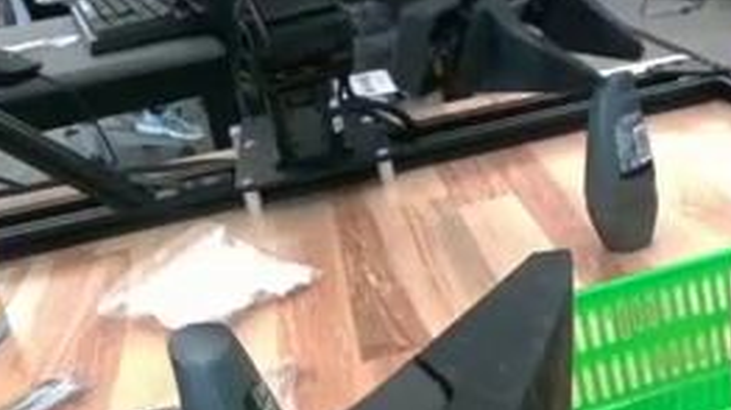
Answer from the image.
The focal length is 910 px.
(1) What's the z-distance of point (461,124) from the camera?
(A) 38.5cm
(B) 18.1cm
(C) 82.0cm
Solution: (C) 82.0cm
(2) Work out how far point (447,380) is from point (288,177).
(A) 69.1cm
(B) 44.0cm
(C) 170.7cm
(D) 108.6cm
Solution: (A) 69.1cm
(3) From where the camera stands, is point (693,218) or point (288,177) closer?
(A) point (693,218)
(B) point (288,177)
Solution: (A) point (693,218)
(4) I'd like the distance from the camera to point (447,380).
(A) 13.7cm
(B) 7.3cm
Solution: (B) 7.3cm
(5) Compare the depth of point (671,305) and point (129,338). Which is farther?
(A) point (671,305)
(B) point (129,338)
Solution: (B) point (129,338)
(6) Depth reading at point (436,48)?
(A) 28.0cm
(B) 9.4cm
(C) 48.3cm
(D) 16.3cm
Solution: (C) 48.3cm
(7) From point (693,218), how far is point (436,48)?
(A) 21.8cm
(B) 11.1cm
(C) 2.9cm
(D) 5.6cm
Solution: (A) 21.8cm
